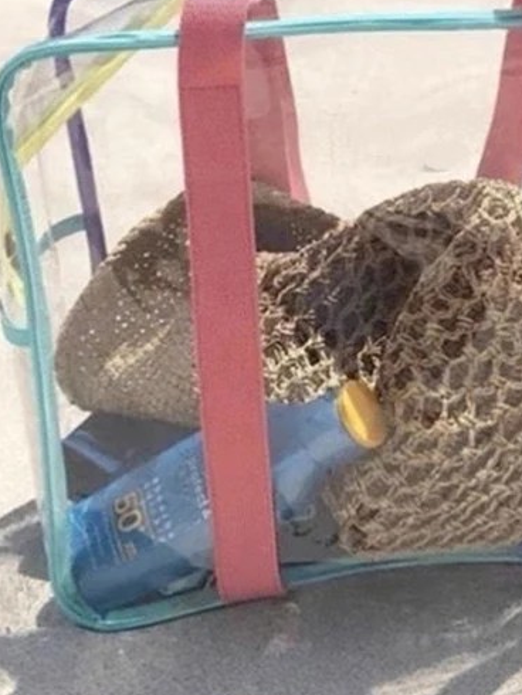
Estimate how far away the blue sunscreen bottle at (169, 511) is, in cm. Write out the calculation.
Endpoints: (73, 583), (377, 401)
Real span ~ 27.4 cm
Span in pixels = sqrt((377 - 73)**2 + (583 - 401)**2) = 354 px
Focal length ~ 1930 px
Distance = focal length * real span / span in pixels = 1930 * 27.4 / 354 = 149.4 cm
